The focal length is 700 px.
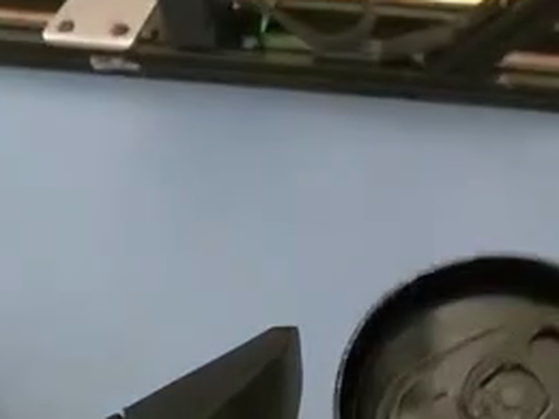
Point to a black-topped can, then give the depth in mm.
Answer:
[510,407], 102 mm

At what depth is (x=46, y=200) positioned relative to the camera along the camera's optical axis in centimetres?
36.8

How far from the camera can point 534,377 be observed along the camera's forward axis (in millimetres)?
104

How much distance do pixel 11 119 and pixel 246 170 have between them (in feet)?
0.438

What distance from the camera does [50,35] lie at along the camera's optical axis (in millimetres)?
430

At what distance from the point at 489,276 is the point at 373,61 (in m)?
0.295

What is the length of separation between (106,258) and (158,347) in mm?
57

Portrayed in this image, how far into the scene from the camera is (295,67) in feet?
1.325

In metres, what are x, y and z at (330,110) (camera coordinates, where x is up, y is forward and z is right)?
(0.055, 0.396, 0.030)

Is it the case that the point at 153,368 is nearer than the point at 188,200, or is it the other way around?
the point at 153,368

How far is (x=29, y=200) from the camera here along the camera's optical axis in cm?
36.9

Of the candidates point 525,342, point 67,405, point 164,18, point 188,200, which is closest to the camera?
point 525,342

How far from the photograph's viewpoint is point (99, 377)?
0.294 metres

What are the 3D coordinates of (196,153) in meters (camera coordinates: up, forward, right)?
(0.029, 0.382, -0.040)

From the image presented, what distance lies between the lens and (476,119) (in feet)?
1.245

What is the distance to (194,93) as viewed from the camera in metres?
0.417

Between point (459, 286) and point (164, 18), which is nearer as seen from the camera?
point (459, 286)

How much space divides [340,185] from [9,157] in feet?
0.552
